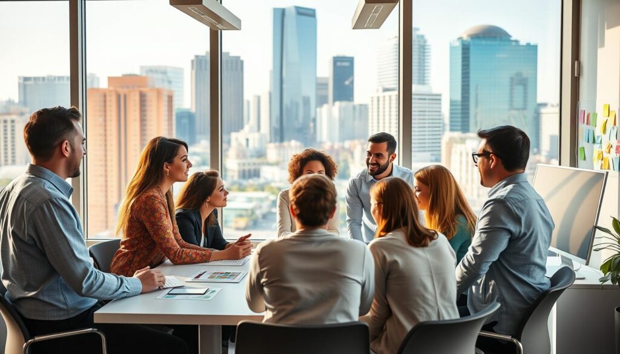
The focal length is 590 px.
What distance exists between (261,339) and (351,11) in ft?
10.5

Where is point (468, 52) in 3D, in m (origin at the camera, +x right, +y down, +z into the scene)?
(1.22, -0.95, 4.55)

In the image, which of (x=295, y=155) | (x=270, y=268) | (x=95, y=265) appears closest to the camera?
(x=270, y=268)

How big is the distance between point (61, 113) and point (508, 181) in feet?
6.66

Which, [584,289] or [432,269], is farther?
[584,289]

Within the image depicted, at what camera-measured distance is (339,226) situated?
4.63 metres

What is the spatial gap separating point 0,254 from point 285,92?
2598mm

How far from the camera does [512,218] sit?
260 cm

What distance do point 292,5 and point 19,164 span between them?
250 centimetres

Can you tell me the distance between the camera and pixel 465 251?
3.13 metres

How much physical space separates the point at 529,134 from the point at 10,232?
3.65 m

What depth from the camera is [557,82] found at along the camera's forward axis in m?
4.54

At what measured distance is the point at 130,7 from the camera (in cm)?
460

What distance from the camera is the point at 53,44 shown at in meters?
4.63

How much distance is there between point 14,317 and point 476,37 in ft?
12.0

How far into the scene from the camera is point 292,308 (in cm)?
201

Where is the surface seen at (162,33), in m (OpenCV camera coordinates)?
(-1.15, -1.11, 4.60)

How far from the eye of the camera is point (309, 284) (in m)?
2.01

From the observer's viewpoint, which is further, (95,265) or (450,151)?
(450,151)

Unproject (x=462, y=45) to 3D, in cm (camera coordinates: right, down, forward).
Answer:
(117, -101, 454)

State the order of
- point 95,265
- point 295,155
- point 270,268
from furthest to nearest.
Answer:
point 295,155 > point 95,265 > point 270,268

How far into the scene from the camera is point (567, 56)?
4461 millimetres

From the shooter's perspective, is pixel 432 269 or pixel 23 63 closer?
pixel 432 269
